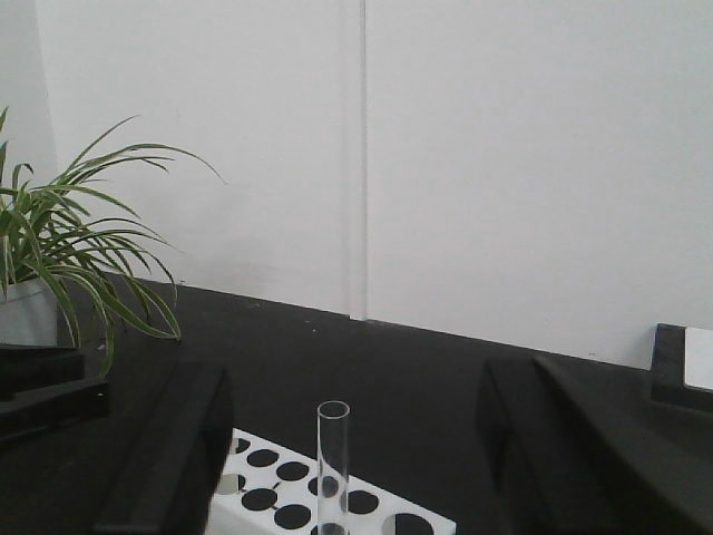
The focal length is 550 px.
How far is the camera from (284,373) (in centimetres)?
73.2

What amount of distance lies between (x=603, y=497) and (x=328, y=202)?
2.765 feet

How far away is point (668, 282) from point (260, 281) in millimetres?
652

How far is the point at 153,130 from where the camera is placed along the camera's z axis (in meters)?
1.049

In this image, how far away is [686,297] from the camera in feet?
2.298

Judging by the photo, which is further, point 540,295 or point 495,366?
point 540,295

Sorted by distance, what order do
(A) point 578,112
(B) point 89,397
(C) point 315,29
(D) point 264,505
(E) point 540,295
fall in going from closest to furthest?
(B) point 89,397 → (D) point 264,505 → (A) point 578,112 → (E) point 540,295 → (C) point 315,29

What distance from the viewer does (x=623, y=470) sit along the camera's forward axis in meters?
0.074

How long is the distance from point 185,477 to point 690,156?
2.413ft

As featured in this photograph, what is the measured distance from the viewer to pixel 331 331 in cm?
87.1

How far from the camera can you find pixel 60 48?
3.638ft

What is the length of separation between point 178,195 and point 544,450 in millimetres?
1047

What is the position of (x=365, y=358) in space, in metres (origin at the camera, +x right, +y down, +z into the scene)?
(0.017, 0.152, 0.776)

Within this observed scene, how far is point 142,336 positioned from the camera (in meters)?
0.859

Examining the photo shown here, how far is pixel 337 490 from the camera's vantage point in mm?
312

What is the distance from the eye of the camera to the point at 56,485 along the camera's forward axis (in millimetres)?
79

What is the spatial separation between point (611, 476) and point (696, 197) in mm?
710

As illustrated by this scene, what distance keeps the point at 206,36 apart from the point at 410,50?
1.221ft

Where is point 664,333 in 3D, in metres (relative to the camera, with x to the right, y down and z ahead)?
(0.393, 0.106, 0.704)

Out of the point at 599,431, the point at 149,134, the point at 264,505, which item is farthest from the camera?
the point at 149,134

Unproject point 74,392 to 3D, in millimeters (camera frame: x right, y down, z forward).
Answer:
(-150, 76, 299)

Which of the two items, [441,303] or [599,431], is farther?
[441,303]

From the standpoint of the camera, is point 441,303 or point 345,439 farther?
point 441,303
